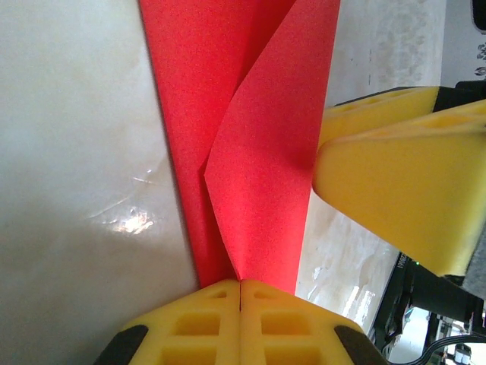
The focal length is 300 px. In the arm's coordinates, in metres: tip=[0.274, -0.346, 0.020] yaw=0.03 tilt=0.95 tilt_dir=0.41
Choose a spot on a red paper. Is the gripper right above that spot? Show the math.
Red paper: pixel (259, 133)
Where the gripper would land: (224, 287)
Offset right in the image: about 0.004 m
Offset up in the image: about 0.049 m
Image right, in the arm's axes = (cos(yaw), sin(yaw)) = (cos(0.03), sin(0.03)) = (1.000, 0.030)
Image up, in the arm's axes = (-sin(yaw), cos(yaw)) = (-0.030, 1.000)
Move = offset right * image right + offset up * image up = 0.004 * (1.000, 0.030) + 0.049 * (-0.030, 1.000) = (0.003, 0.049) m
Goal = tip + move = (0.274, -0.346) + (0.003, 0.049) = (0.277, -0.297) m
Length of the move = sqrt(0.003^2 + 0.049^2) = 0.049 m
Lined up (within 0.02 m)? 0.049 >= 0.02, so no
